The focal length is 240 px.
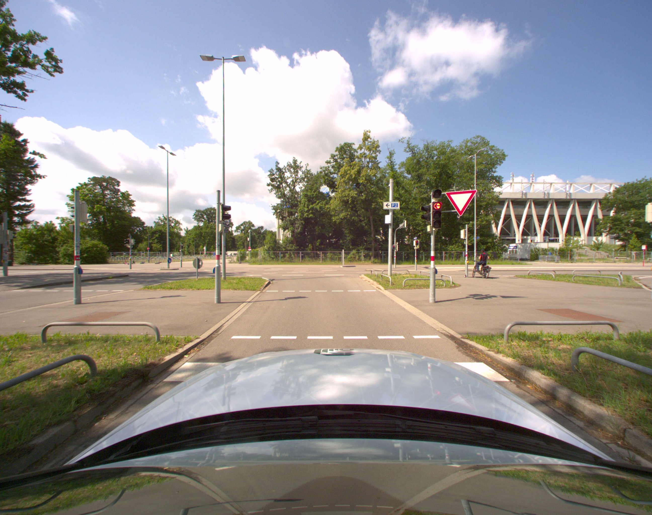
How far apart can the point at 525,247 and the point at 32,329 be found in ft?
233

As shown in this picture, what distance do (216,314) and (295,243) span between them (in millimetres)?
37834

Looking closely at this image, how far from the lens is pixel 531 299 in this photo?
7.84m

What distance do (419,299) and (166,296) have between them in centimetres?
886

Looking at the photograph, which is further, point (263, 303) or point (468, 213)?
point (468, 213)

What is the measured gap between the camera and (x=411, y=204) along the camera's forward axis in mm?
51123

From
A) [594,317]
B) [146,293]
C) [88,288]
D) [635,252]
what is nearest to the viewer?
[594,317]

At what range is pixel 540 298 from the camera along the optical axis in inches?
313

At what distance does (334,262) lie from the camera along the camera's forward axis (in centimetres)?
4169

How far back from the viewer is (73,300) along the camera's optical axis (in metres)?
8.32

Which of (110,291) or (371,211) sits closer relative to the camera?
(110,291)

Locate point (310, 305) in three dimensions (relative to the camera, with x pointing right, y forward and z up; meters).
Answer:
(-0.60, 7.36, -1.48)

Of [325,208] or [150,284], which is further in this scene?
[325,208]

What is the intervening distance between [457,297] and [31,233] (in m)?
59.3

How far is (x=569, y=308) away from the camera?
6488mm

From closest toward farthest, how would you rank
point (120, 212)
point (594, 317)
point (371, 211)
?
point (594, 317), point (371, 211), point (120, 212)

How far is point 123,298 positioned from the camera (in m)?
8.55

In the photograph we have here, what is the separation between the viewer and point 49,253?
129ft

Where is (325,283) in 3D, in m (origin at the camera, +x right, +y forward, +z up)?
(-0.27, 13.08, -1.42)

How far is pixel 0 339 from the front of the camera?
4151 millimetres

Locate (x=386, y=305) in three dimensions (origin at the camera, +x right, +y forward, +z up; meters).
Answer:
(1.71, 7.43, -1.49)

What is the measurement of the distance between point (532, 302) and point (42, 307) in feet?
48.5

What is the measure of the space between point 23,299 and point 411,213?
54.5 metres
